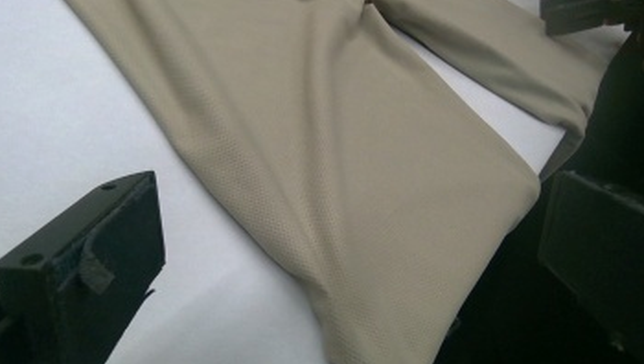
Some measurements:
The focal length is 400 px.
Prompt: The surface at x=332, y=94 closer than 20 inches to the lens?
Response: Yes.

Prompt: How far back from the lens is the surface at x=175, y=162 (inches)?
Response: 6.2

Prompt: Quick one: depth of the surface at x=30, y=149 (inches)?
Response: 5.5

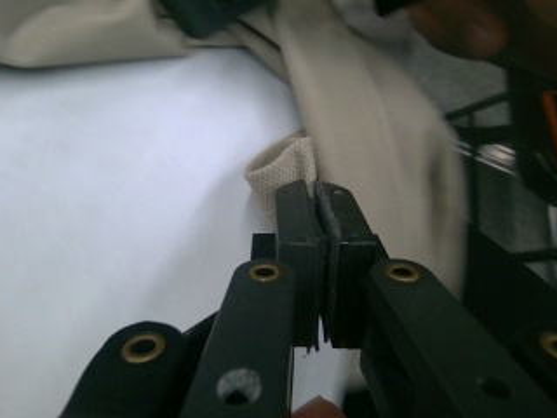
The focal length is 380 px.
Prompt: The surface at x=180, y=277 closer than 4 inches to the lens?
Response: No.

Prompt: How far back from the lens is the surface at x=112, y=246 (inches)?
Response: 5.0

Prompt: Quick one: depth of the surface at x=124, y=232 (inches)?
Response: 5.1

